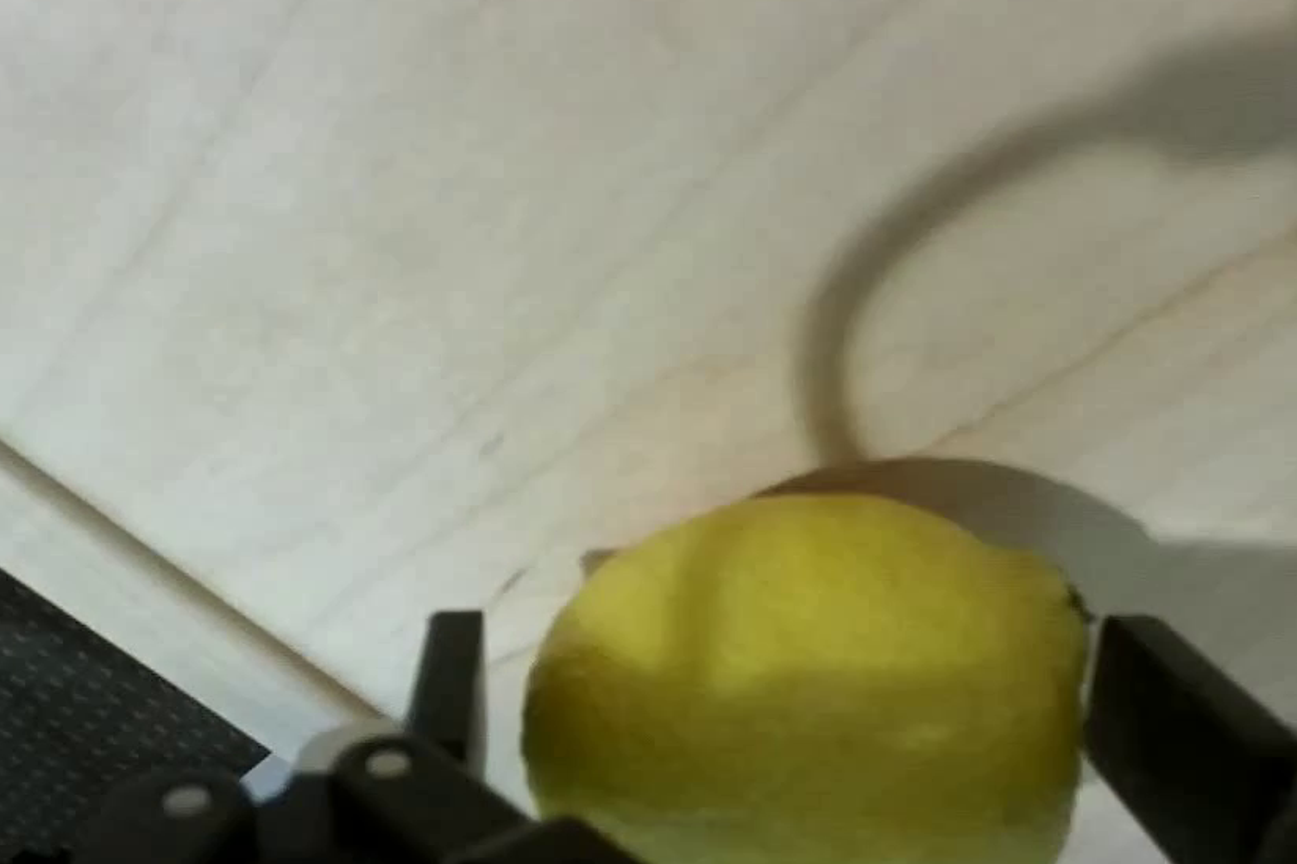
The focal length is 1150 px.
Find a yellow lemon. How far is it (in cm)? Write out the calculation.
Pixel: (806, 716)
Endpoints: (526, 705), (1077, 705)
Span in the image = 1077 − 526 = 551 px
True span ≈ 6.8 cm
Depth = focal length × true span ÷ span in the image = 1150 × 6.8 ÷ 551 = 14.2 cm
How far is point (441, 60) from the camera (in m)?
0.14
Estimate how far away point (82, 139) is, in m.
0.14
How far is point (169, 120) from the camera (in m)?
0.14
